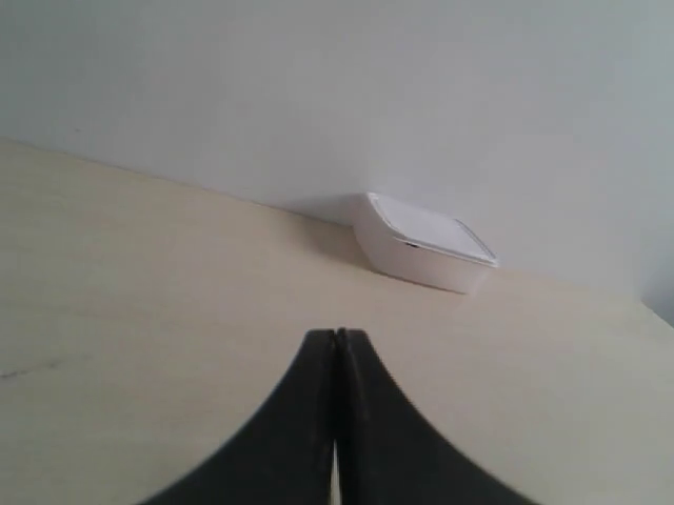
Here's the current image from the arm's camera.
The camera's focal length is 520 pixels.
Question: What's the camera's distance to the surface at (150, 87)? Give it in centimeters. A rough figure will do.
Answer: Approx. 61 cm

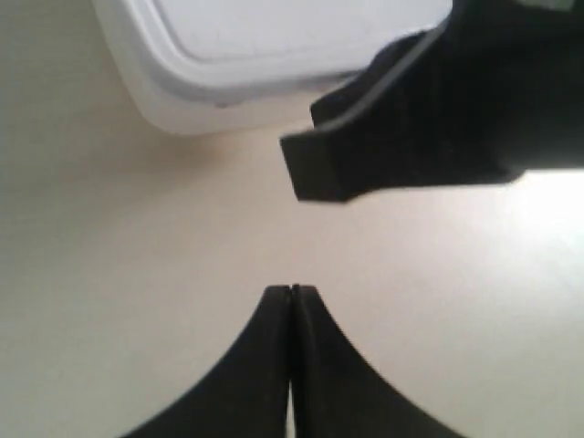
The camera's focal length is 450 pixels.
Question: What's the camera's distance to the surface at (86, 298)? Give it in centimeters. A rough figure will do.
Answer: Approx. 20 cm

